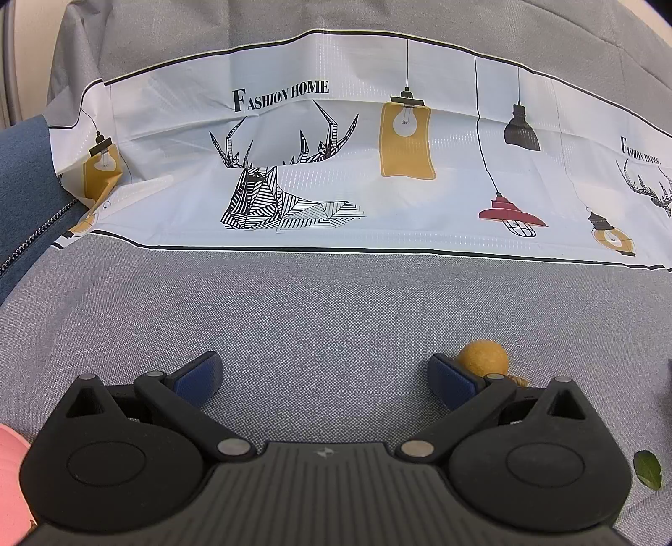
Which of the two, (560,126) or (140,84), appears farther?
(560,126)

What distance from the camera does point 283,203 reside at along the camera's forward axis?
28.7cm

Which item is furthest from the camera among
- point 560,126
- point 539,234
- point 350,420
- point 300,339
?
point 560,126

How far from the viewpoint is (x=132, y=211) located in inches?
11.26

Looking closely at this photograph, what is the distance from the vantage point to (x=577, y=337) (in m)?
0.153

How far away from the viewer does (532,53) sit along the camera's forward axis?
0.281 m

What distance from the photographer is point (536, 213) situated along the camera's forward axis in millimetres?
277

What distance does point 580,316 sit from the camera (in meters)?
0.166

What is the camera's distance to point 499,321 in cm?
17.1

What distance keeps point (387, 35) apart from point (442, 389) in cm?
36.7

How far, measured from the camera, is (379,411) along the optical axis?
5.25 inches

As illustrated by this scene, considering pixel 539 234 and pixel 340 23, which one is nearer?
pixel 539 234

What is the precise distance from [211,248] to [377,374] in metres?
0.165

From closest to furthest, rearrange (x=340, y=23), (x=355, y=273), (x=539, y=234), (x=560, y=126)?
(x=355, y=273) < (x=539, y=234) < (x=340, y=23) < (x=560, y=126)

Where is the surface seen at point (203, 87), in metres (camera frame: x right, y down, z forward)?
(-0.154, -0.239, 0.312)

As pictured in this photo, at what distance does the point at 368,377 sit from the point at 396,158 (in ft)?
0.886

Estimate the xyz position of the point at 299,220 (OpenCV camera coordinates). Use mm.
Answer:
(-24, -52, 267)

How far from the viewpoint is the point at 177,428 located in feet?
0.218

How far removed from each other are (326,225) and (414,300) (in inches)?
4.24

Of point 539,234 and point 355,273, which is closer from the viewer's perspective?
point 355,273

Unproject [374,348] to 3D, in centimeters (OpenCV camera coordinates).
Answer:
(2.5, 3.6, 16.2)

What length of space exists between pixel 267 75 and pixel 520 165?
1.079 ft

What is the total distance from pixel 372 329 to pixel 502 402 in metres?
0.101
